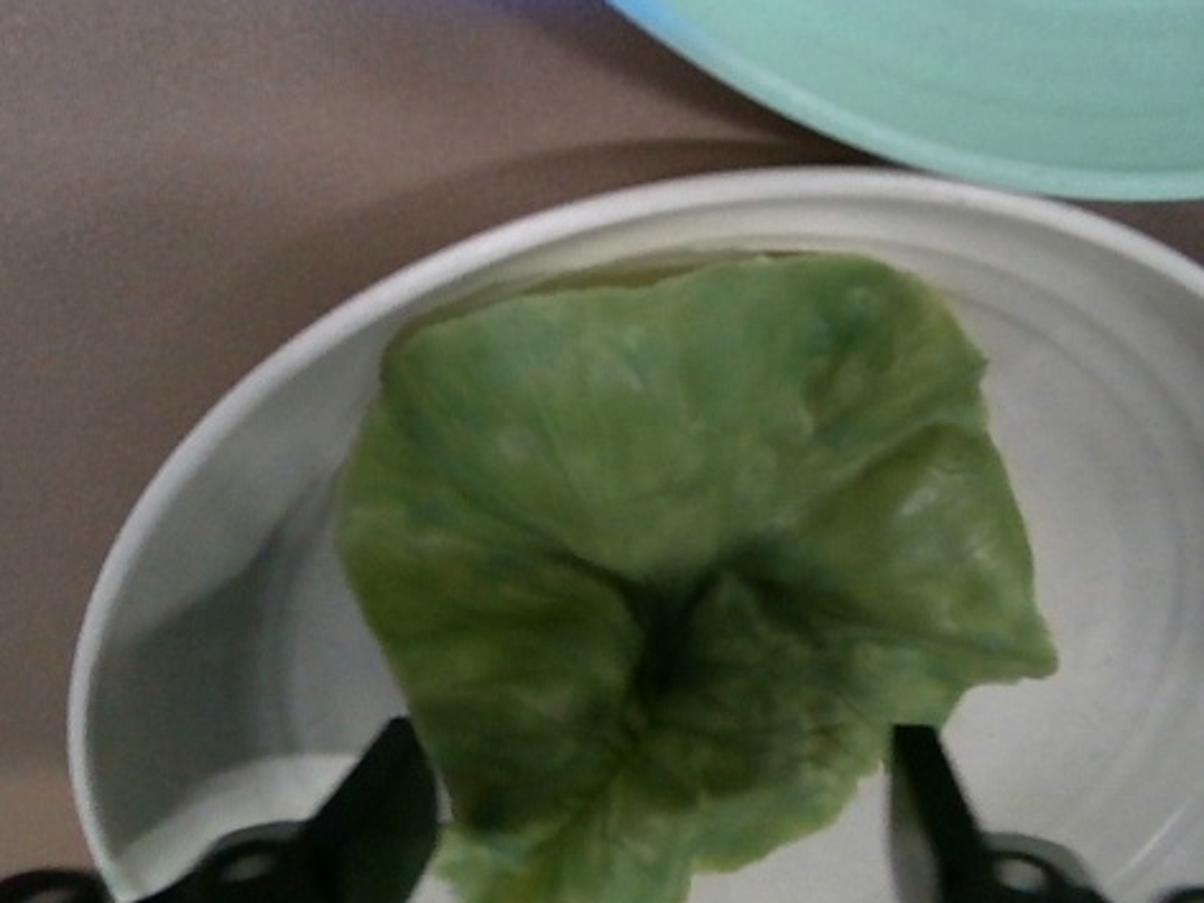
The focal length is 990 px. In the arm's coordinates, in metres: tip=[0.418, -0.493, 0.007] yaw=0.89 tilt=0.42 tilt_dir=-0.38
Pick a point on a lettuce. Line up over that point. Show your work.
Lettuce: at (679, 534)
Where the gripper would land: (662, 790)
Error right in the picture ≈ 0.004 m
Error up in the picture ≈ 0.054 m
Picture right, in the arm's axes = (cos(yaw), sin(yaw)) = (cos(0.89), sin(0.89)) = (0.629, 0.777)
Picture up, in the arm's axes = (-sin(yaw), cos(yaw)) = (-0.777, 0.629)
Move = error right * picture right + error up * picture up = 0.004 * (0.629, 0.777) + 0.054 * (-0.777, 0.629) = (-0.039, 0.037) m
Target = tip + move = (0.418, -0.493) + (-0.039, 0.037) = (0.379, -0.456) m
Length of the move = sqrt((-0.039)^2 + 0.037^2) = 0.054 m
Lined up already (within 0.02 m)? 0.054 >= 0.02, so no
